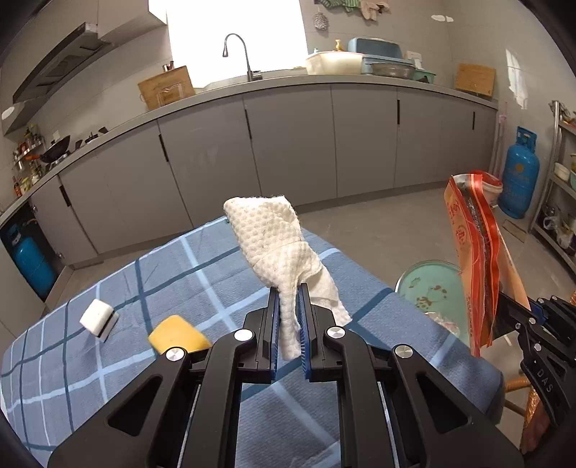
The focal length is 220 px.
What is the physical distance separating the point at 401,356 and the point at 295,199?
1.197 meters

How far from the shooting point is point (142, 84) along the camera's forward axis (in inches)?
37.44

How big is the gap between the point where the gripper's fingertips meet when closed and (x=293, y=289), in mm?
16

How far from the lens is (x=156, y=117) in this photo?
806 millimetres

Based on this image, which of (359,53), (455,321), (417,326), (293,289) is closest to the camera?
(293,289)

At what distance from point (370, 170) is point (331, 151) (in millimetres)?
284

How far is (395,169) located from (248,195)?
0.899 m

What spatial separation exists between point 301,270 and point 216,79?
1.590 m

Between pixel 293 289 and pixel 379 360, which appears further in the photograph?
pixel 293 289

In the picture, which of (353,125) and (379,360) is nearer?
(379,360)

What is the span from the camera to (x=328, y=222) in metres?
1.218

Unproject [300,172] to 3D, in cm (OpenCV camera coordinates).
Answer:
(8.1, -33.7, 113.6)

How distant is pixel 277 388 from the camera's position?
0.589 ft

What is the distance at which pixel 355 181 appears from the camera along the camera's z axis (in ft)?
4.016

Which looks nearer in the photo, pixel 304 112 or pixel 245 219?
pixel 245 219

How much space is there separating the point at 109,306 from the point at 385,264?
0.981 m

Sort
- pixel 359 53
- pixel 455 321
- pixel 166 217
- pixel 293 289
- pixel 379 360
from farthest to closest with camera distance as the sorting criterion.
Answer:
pixel 166 217
pixel 359 53
pixel 455 321
pixel 293 289
pixel 379 360

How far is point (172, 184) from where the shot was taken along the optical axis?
40.54 inches

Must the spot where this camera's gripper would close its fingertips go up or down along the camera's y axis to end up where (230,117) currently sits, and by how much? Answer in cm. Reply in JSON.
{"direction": "up", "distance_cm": 58.4}

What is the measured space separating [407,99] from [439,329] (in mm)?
1271

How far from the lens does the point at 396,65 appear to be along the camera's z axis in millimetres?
887

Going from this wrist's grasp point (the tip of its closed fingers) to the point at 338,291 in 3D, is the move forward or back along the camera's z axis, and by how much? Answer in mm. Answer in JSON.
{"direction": "forward", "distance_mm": 134}

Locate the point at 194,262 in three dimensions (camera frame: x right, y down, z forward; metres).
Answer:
(-0.148, 0.042, 0.341)

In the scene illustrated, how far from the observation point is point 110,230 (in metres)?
1.083

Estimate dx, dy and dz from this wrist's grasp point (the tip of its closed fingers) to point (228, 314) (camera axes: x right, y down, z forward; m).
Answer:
(-0.071, 0.062, 0.128)

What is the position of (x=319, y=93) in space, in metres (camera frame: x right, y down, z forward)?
(0.161, -0.680, 0.897)

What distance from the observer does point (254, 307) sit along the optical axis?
0.264 metres
